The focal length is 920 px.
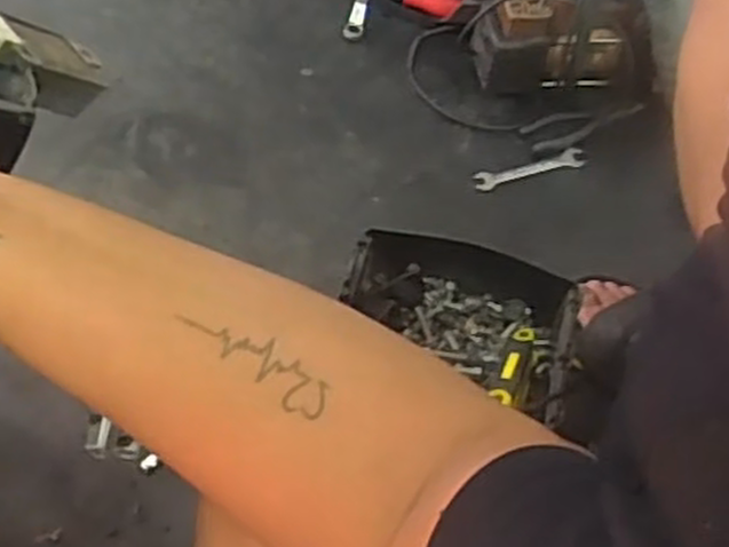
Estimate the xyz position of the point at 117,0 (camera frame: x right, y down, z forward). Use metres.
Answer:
(-0.343, -0.379, 1.271)

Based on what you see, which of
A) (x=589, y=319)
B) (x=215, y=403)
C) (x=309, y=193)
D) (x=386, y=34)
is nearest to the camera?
(x=215, y=403)

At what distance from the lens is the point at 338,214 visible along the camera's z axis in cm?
110.0

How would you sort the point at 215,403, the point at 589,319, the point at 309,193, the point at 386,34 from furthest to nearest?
the point at 386,34
the point at 309,193
the point at 589,319
the point at 215,403

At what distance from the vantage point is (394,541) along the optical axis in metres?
0.343

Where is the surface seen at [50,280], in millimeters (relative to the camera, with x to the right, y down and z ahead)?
(-122, 3, 355)

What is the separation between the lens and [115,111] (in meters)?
1.158

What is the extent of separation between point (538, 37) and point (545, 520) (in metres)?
0.957

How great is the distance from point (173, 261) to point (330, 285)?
66.7 centimetres

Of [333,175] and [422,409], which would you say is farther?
[333,175]

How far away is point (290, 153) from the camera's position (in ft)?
3.785

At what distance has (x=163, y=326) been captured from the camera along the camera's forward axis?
358mm

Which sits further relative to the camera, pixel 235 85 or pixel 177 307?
pixel 235 85

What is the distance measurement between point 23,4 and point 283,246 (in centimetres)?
51.7

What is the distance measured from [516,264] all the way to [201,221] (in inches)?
14.72

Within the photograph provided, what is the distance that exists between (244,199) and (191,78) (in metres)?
0.215

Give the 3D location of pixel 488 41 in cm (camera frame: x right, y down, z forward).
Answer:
(15.6, -29.3, 116.0)

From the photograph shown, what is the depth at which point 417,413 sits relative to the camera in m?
0.358

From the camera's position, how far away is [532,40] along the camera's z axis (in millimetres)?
1152

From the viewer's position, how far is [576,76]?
121.0 centimetres

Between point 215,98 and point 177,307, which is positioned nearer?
point 177,307

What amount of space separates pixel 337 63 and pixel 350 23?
0.057 metres

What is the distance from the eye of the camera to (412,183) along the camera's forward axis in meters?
1.135
